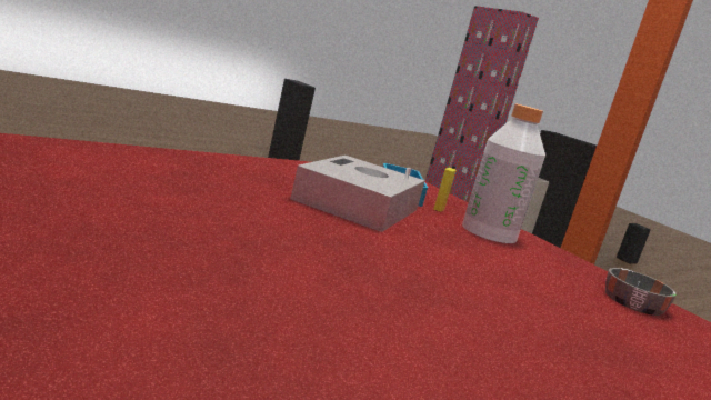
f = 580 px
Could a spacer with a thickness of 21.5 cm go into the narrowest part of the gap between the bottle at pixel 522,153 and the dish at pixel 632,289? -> nope
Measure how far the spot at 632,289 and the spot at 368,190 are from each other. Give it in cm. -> approx. 24.7 cm
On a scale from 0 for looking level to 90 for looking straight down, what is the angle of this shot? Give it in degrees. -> approx. 15°
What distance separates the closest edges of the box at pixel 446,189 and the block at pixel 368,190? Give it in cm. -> approx. 3.0 cm
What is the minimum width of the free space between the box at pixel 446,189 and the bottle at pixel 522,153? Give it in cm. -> approx. 3.2 cm
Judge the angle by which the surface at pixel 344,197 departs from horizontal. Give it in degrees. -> approx. 90°
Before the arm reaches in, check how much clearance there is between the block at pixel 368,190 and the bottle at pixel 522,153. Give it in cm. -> approx. 5.3 cm
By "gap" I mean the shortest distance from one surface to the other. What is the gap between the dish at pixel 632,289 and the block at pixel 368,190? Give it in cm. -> approx. 20.1 cm
